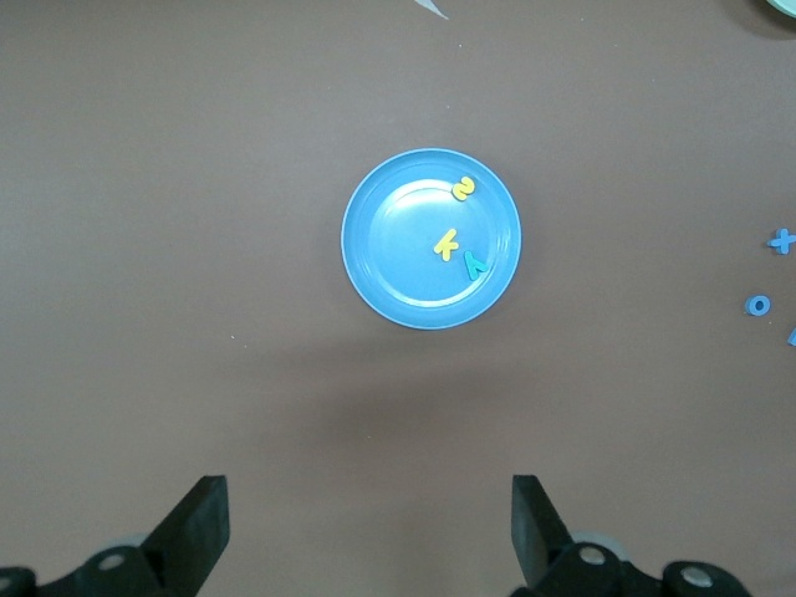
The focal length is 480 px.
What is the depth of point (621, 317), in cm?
57.1
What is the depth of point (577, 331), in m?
0.572
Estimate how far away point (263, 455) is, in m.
0.587
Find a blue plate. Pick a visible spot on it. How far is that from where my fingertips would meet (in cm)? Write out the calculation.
Where the fingertips would meet: at (371, 486), depth ≈ 16.4 cm
Blue plate: at (429, 254), depth ≈ 54.7 cm
Ahead = object depth - fingertip depth = 54.7 - 16.4 = 38.3 cm
Right of the fingertips ≈ 4.2 cm
Down from the fingertips ≈ -11.8 cm
Total distance = √(ahead² + right² + down²) = √(38.3² + 4.2² + (-11.8)²) = 40.3 cm
